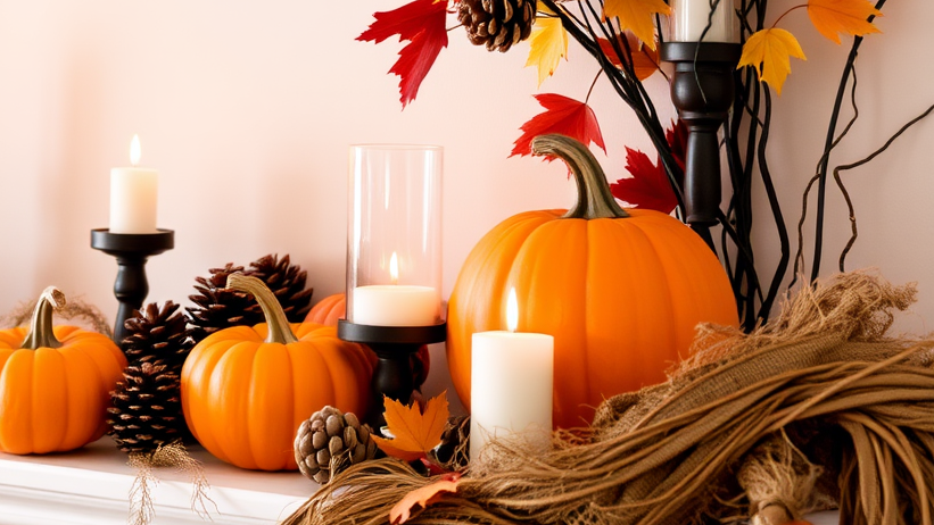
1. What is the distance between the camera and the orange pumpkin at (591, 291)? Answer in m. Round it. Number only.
1.5
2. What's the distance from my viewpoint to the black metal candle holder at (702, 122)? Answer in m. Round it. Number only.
1.6
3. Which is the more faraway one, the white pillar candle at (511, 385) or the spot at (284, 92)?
spot at (284, 92)
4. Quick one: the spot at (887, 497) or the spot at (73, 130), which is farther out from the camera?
spot at (73, 130)
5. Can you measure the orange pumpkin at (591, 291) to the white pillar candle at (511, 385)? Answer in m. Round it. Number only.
0.1
